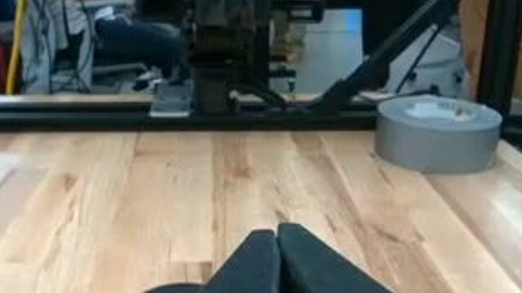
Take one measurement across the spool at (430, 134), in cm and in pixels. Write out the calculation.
Physical size: about 11.9 cm
Edge pixels: (378, 128), (497, 142)
Apparent size = sqrt((497 - 378)^2 + (142 - 128)^2) = 120 px
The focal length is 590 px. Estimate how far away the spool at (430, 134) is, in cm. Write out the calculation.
Distance from the camera = focal length * physical size / apparent size = 590 * 11.9 / 120 = 58.5 cm
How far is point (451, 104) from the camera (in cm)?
65.0
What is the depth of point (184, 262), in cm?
42.7
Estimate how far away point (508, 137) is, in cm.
74.9
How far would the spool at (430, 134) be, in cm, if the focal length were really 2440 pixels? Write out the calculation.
Distance from the camera = focal length * physical size / apparent size = 2440 * 11.9 / 120 = 242.0 cm
